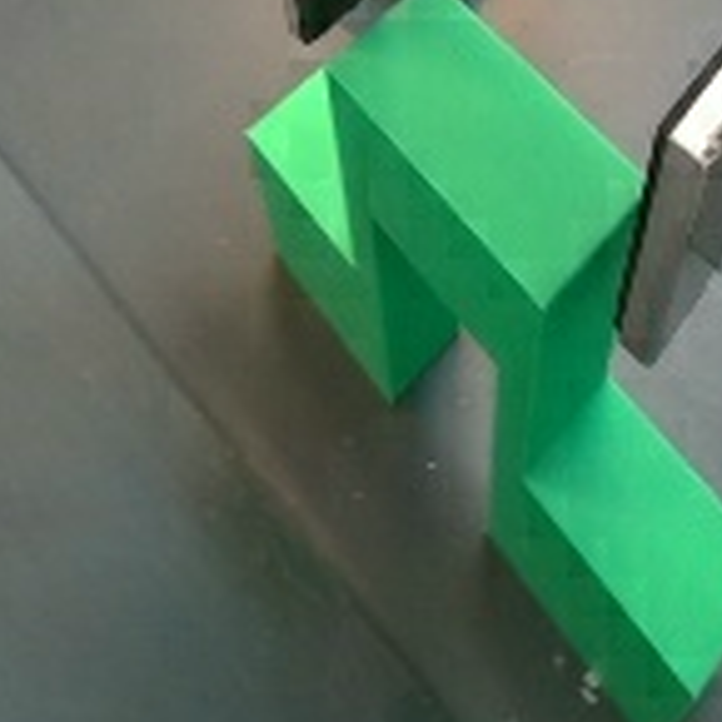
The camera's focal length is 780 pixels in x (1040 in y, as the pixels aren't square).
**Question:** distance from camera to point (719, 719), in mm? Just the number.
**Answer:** 196

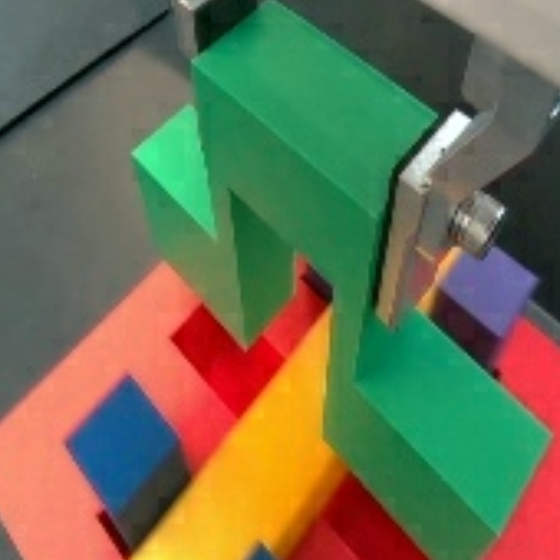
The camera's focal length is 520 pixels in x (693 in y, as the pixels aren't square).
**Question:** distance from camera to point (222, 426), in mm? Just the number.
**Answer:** 241

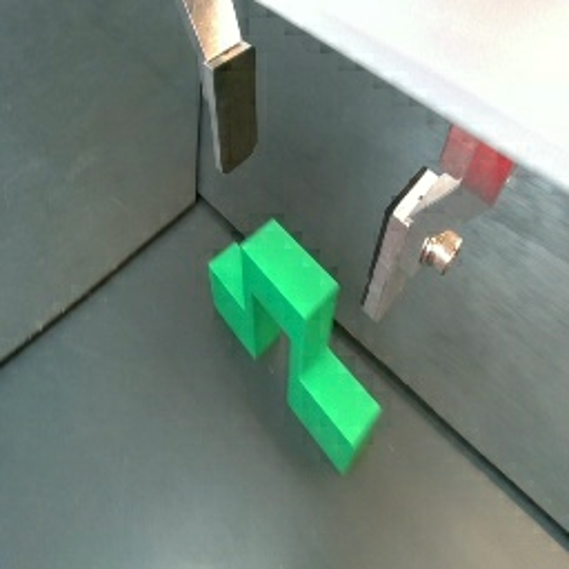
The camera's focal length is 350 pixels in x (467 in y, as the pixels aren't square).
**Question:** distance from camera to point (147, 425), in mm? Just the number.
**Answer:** 277

